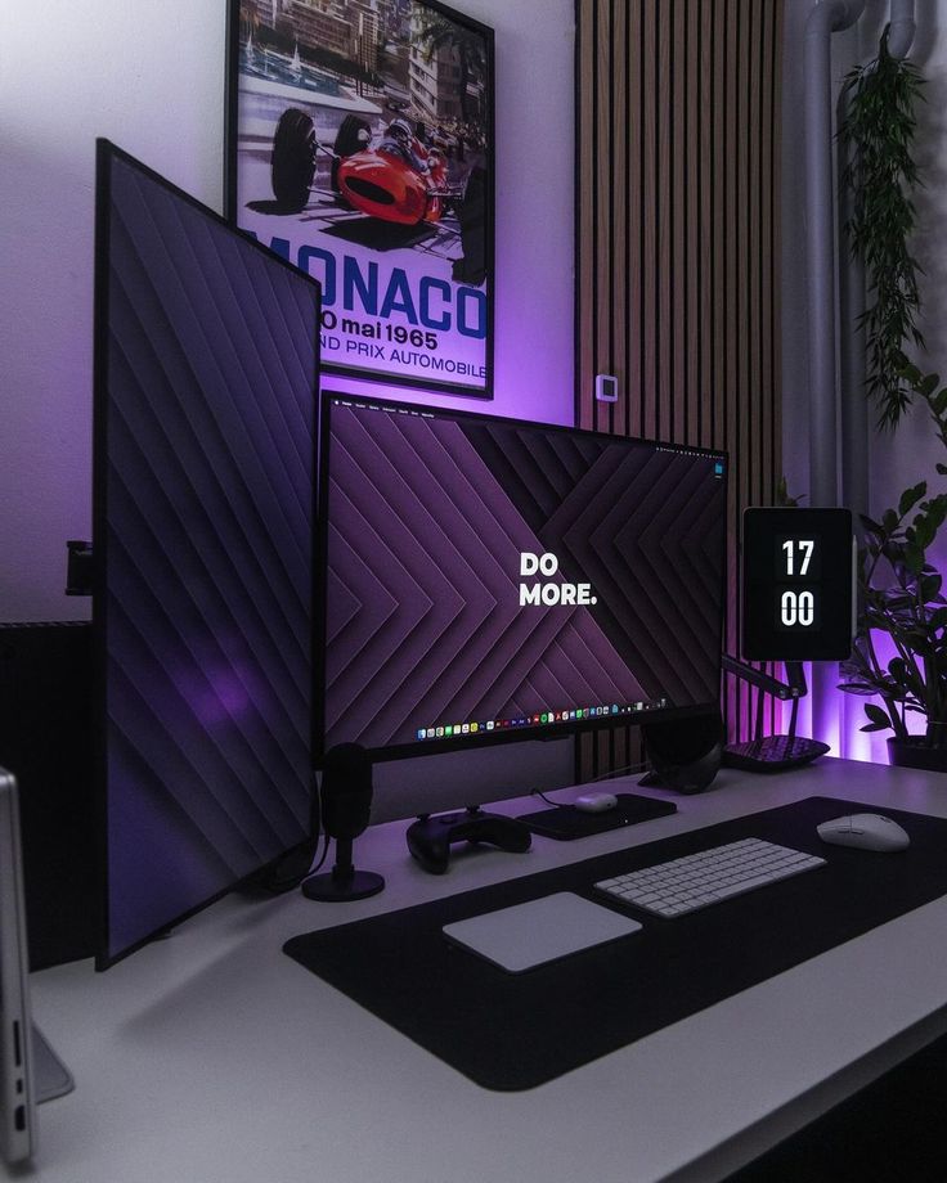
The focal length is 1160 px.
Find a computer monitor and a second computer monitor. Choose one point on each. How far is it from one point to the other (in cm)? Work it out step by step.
Computer monitor: pixel (196, 553), depth: about 107.6 cm
Second computer monitor: pixel (508, 580), depth: about 146.8 cm
Gap across the image: about 30.3 cm
Depth gap = 146.8 - 107.6 = 39.2 cm
Distance = sqrt(gap across the image^2 + depth gap^2) = sqrt(30.3^2 + 39.2^2) = 49.5 cm
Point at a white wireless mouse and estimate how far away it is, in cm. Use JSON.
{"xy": [865, 832], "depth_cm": 135.6}
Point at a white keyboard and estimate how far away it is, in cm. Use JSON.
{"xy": [708, 877], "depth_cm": 124.6}
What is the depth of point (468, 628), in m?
1.429
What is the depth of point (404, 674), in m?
1.373
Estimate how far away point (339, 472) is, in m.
1.317
